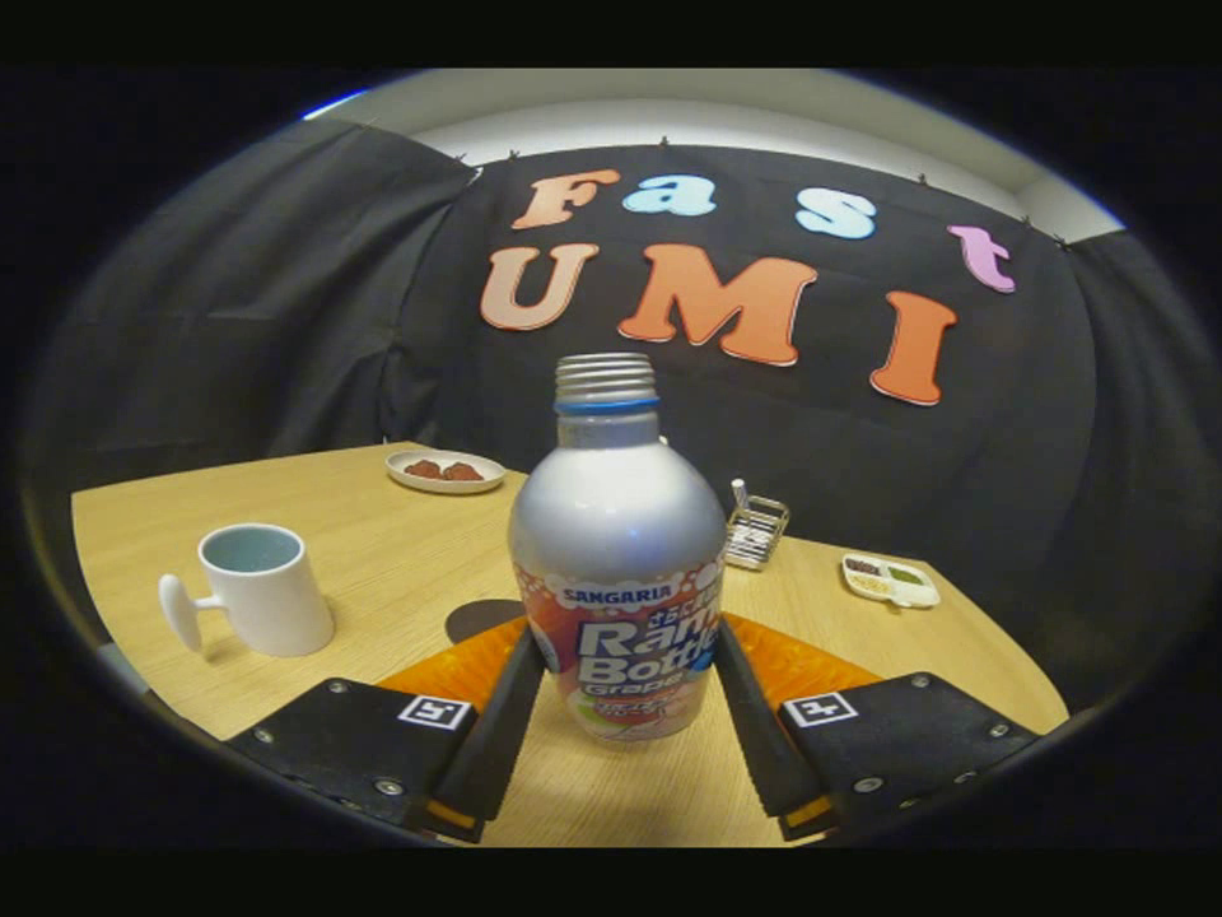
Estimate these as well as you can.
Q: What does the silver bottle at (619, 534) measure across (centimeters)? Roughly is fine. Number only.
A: 6
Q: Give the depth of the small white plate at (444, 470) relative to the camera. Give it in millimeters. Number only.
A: 679
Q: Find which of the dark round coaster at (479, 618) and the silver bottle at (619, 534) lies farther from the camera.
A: dark round coaster
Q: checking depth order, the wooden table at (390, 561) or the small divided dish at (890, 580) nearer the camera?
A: wooden table
